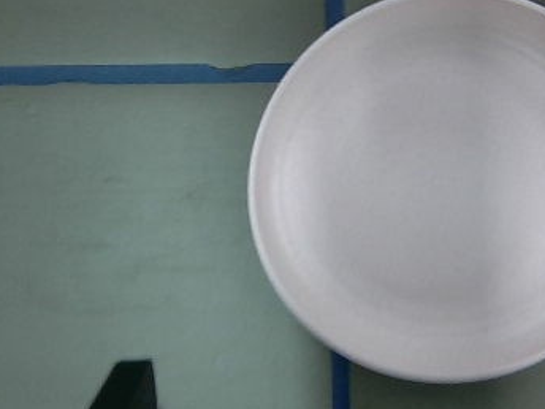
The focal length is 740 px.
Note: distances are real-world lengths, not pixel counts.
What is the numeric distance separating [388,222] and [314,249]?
41 mm

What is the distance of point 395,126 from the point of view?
37.0 centimetres

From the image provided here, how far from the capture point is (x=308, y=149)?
0.371 metres

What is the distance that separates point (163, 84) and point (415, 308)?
0.174 m

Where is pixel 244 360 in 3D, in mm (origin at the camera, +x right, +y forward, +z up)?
(-15, 410, -86)

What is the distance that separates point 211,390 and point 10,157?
165mm

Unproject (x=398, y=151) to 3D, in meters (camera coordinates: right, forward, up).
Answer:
(0.064, 0.373, 0.027)

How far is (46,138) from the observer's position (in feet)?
1.282

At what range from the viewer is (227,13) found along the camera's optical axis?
370 millimetres

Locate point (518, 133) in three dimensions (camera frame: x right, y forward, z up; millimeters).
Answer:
(124, 366, 36)

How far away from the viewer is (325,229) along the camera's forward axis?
38.2 cm

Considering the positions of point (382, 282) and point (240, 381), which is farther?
point (240, 381)

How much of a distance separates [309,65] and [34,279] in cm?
19.0

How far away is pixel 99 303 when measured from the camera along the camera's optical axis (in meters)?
0.409

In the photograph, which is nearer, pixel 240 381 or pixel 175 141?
pixel 175 141

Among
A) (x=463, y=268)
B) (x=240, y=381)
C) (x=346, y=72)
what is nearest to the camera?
(x=346, y=72)

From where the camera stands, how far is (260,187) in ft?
1.191

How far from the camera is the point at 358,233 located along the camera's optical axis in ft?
1.254

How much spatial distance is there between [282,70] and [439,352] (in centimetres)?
16.6

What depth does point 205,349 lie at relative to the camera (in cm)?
41.0

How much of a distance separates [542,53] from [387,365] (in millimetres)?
173

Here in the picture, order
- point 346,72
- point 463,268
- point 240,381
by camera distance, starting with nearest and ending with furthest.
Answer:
point 346,72, point 463,268, point 240,381

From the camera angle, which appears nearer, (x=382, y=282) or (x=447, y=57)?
(x=447, y=57)
